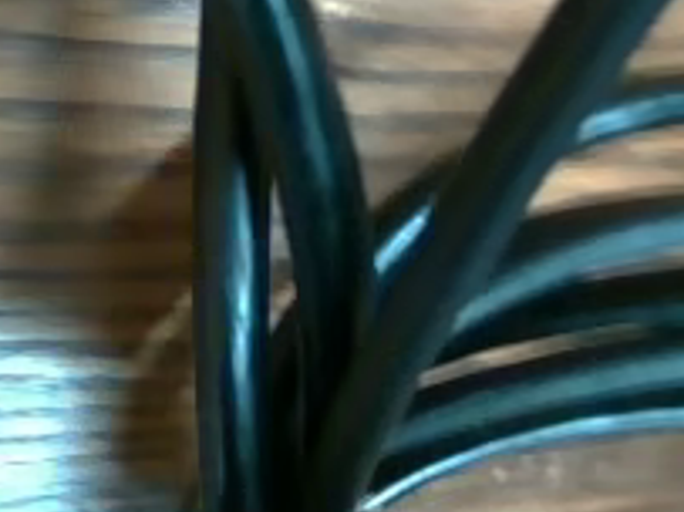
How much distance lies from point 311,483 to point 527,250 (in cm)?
3.5

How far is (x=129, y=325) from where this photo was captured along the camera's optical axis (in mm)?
109

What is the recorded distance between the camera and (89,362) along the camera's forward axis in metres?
0.109

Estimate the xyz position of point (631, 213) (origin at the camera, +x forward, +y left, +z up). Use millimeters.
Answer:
(114, -30, 4)

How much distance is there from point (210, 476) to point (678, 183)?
0.214ft

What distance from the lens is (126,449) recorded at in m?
0.115

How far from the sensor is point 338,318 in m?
0.086

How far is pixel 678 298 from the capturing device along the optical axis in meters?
0.108

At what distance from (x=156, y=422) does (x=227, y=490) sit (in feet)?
0.092

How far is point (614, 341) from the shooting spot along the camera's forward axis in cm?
11.0

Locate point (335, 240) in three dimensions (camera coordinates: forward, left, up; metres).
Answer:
(0.083, 0.001, 0.001)

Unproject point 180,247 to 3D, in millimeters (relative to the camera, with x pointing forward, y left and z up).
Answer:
(107, 16, 1)

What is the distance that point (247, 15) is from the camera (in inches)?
2.91

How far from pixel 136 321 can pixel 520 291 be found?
0.038 meters

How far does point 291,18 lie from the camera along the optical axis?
7.5 cm

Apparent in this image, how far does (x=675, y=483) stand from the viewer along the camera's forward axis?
148mm
